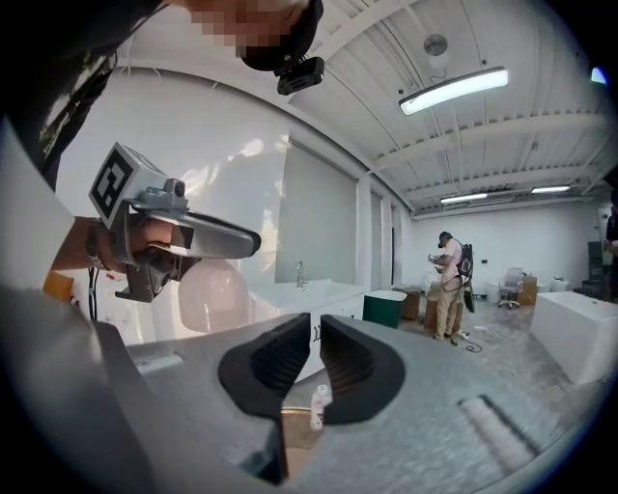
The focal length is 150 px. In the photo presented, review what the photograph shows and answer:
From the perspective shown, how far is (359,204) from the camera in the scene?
261.7 centimetres

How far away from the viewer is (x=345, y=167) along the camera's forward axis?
2.368m

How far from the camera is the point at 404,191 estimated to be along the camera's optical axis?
3.518m

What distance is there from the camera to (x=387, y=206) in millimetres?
3239

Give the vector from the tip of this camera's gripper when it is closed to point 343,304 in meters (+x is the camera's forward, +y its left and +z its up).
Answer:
(1.115, -0.287, -0.487)

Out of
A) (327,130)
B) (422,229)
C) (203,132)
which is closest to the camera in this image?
(203,132)

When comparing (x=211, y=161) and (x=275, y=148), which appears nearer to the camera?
(x=211, y=161)

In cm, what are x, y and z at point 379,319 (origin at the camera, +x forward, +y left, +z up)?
(164.2, -85.8, -97.5)

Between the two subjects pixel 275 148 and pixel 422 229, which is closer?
pixel 275 148

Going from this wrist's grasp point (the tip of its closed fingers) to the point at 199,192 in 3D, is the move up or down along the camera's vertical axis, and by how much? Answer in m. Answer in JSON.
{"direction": "up", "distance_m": 0.467}

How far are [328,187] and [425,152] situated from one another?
5.702 ft

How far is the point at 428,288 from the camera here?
3.727m

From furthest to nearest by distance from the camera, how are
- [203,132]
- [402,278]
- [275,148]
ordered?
[402,278] > [275,148] > [203,132]

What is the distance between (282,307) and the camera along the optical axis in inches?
33.77

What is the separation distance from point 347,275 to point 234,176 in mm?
2070

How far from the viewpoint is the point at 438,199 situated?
345.1 cm

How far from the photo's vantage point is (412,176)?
2.753m

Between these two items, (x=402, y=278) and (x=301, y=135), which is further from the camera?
(x=402, y=278)

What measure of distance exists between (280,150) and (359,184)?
69.62 inches

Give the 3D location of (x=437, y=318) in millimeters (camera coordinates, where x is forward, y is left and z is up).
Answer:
(1501, -1738, -1040)

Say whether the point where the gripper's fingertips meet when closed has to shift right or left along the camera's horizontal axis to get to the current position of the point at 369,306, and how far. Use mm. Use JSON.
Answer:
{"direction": "right", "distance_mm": 712}

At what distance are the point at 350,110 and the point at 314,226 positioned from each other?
1.641 meters

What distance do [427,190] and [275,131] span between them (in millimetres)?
3836

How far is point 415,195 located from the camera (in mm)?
3339

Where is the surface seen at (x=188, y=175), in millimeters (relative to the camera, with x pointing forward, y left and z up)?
(910, 997, 557)

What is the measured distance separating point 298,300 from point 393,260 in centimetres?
355.7

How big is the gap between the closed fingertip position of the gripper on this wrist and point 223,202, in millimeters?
1295
